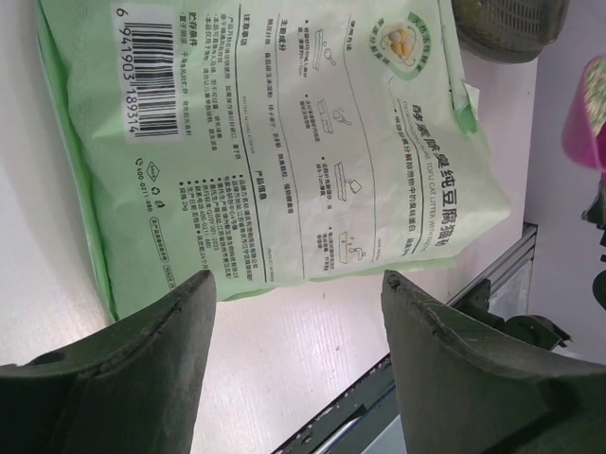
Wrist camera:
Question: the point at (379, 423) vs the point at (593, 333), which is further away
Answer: the point at (593, 333)

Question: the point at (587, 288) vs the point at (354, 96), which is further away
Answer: the point at (587, 288)

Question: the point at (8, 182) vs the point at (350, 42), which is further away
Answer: the point at (350, 42)

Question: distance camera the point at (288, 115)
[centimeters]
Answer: 26.7 cm

